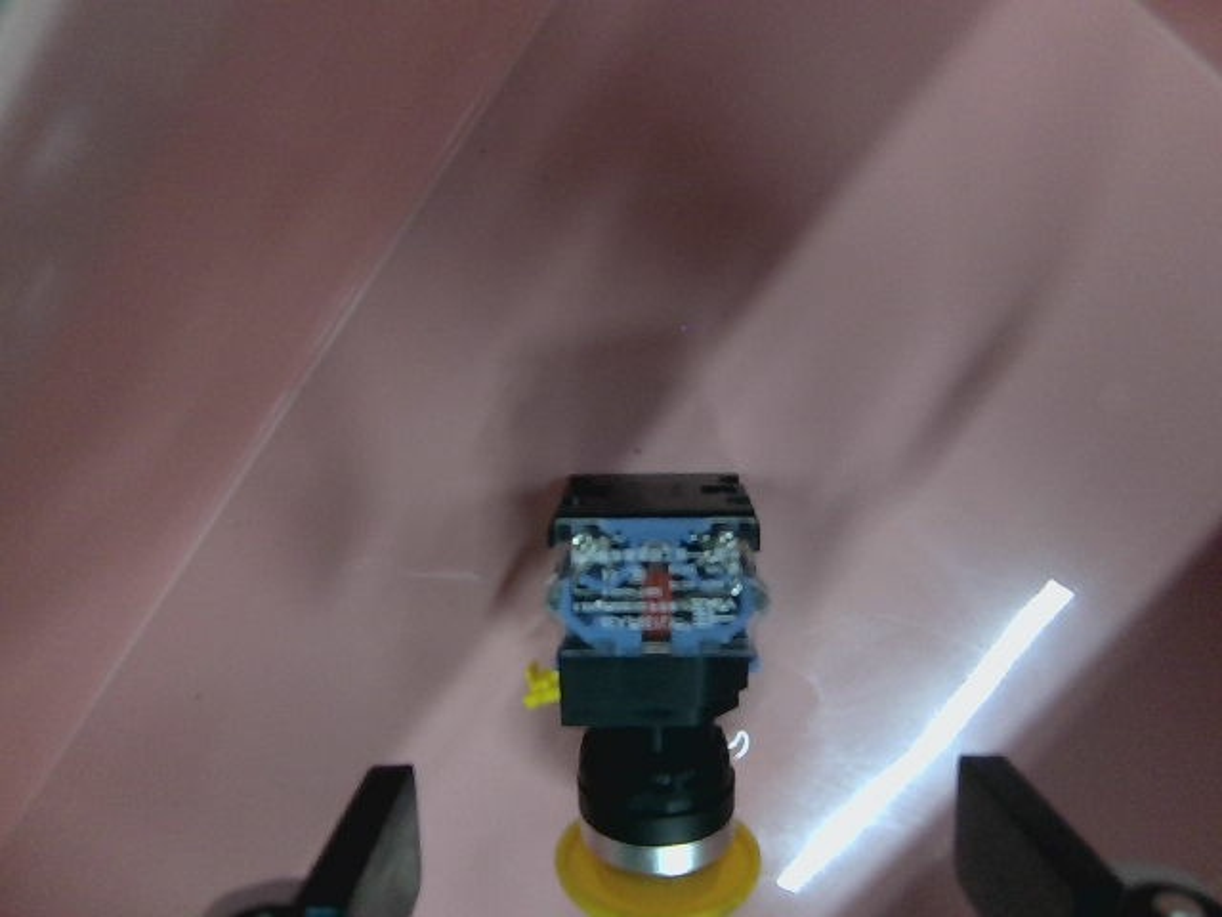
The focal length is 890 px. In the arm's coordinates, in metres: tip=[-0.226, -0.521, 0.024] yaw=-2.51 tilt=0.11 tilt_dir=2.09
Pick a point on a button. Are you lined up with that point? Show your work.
Button: pixel (652, 648)
Going straight down, the gripper lands at: (680, 780)
Gap right in the image ≈ -0.005 m
Gap up in the image ≈ 0.029 m
Image right, in the arm's axes = (cos(yaw), sin(yaw)) = (cos(-2.51), sin(-2.51)) = (-0.807, -0.590)
Image up, in the arm's axes = (-sin(yaw), cos(yaw)) = (0.590, -0.807)
Move = gap right · image right + gap up · image up = -0.005 · (-0.807, -0.590) + 0.029 · (0.590, -0.807) = (0.021, -0.020) m
Target = tip + move = (-0.226, -0.521) + (0.021, -0.020) = (-0.205, -0.541) m
Length of the move = √(0.021² + (-0.020)²) = 0.029 m
Lined up (within 0.02 m)? 0.029 ≥ 0.02, so no
